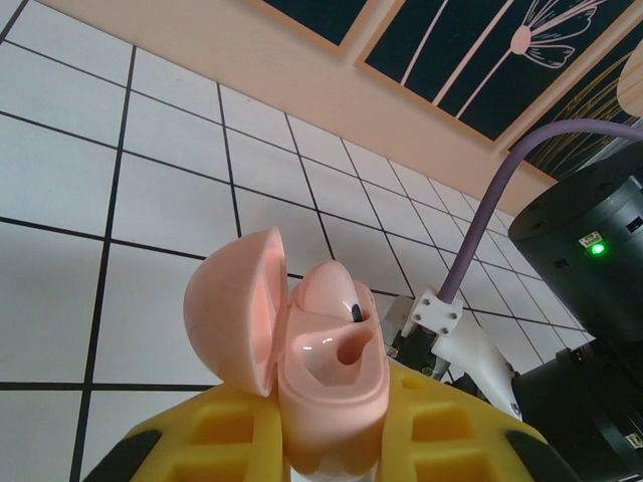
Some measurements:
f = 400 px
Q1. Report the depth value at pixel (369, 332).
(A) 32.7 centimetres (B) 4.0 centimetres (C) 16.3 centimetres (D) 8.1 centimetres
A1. (D) 8.1 centimetres

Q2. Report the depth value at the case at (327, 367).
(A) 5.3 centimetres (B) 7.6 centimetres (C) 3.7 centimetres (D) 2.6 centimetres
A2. (B) 7.6 centimetres

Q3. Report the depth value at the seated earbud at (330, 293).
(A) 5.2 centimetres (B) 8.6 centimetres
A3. (B) 8.6 centimetres

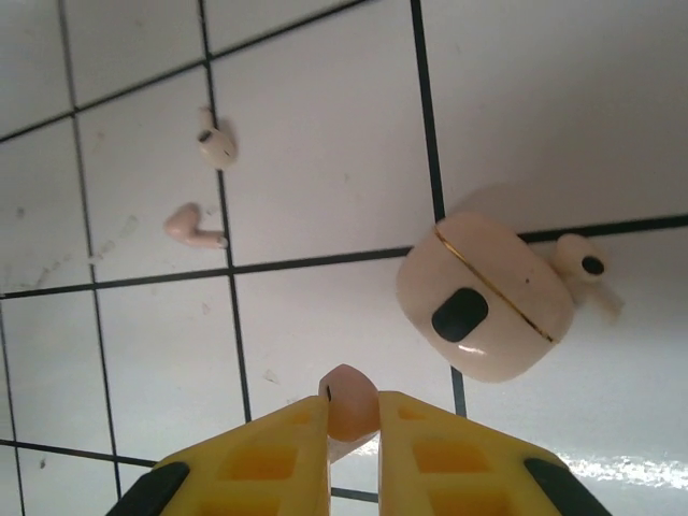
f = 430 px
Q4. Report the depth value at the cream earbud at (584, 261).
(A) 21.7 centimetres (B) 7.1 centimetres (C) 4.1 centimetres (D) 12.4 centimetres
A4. (D) 12.4 centimetres

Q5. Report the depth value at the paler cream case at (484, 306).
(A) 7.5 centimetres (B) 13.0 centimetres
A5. (B) 13.0 centimetres

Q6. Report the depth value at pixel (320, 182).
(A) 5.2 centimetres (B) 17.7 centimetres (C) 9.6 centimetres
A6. (B) 17.7 centimetres

